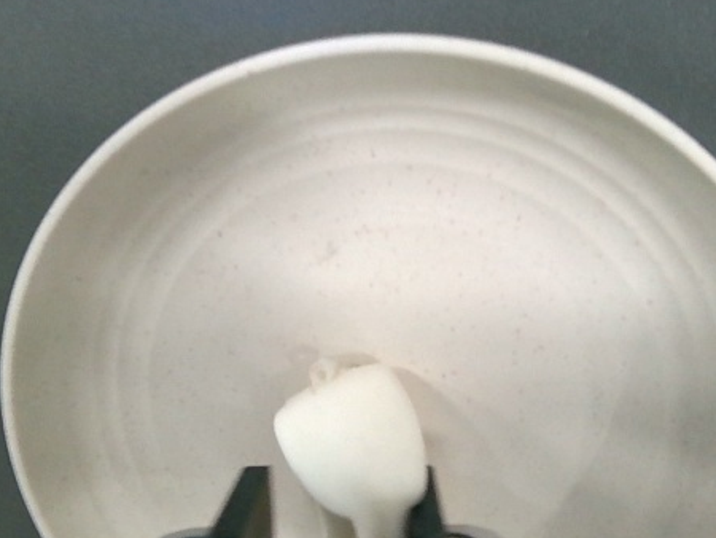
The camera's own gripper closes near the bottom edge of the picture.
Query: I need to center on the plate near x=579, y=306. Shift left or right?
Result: Right.
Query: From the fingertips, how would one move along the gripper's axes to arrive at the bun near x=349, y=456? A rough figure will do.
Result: Right: 0 cm, then up: 3 cm, then back: 2 cm.
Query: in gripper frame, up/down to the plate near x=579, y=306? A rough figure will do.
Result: Up: 6 cm.
